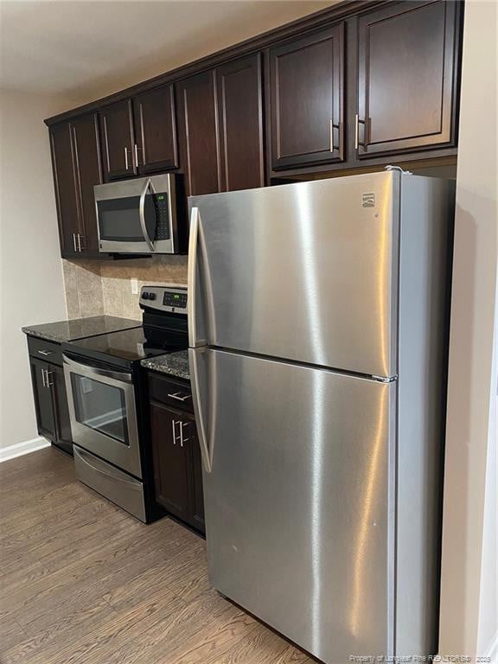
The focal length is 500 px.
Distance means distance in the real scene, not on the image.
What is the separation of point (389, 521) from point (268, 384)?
0.57 m

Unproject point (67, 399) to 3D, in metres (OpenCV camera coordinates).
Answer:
(-1.20, 0.45, 3.30)

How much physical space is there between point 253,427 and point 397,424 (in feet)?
1.78

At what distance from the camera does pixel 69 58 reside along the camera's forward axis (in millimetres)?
2809

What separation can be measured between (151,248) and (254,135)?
2.91 feet

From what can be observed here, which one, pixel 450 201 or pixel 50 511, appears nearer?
pixel 450 201

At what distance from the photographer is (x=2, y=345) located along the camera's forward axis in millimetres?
3555

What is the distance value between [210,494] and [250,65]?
6.06 feet

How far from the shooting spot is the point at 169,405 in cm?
251

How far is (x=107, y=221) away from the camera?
10.3ft

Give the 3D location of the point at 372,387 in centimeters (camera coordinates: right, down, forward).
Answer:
(35, 16, 142)

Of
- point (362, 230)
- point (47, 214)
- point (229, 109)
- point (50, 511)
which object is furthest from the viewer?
point (47, 214)

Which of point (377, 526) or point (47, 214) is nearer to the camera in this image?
point (377, 526)

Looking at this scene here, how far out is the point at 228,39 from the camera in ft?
8.59

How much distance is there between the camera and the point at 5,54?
2703 millimetres

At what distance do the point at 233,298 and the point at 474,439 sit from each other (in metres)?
0.90

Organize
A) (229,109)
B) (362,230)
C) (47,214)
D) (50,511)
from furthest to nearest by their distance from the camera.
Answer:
(47,214)
(50,511)
(229,109)
(362,230)

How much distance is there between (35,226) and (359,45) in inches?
104

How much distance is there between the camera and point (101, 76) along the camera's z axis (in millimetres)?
3148

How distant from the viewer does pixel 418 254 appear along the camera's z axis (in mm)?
1424

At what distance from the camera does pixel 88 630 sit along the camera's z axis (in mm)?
2059

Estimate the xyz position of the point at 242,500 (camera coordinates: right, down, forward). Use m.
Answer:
(-0.02, 0.64, 1.90)
